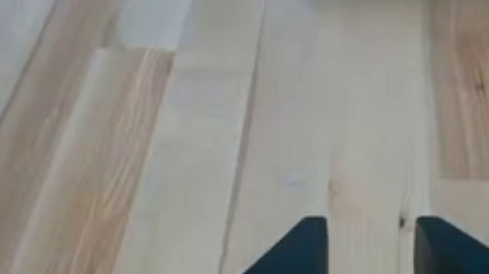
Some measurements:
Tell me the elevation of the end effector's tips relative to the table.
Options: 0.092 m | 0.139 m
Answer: 0.139 m
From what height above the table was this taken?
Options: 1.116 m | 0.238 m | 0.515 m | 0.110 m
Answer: 0.238 m
